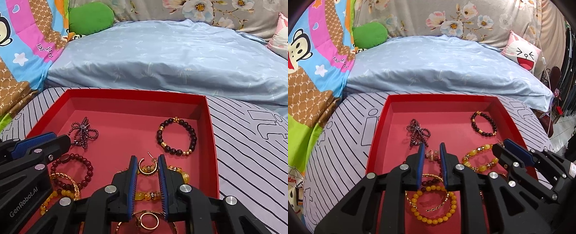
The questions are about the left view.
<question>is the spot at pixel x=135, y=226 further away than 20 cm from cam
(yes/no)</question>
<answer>No</answer>
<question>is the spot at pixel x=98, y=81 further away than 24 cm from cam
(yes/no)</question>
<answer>Yes</answer>
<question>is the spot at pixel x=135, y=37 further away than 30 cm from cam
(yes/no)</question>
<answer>Yes</answer>
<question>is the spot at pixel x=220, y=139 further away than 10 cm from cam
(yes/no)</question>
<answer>Yes</answer>
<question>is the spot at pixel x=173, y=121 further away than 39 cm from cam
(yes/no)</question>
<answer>No</answer>
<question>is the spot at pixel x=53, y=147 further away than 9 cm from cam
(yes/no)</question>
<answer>Yes</answer>
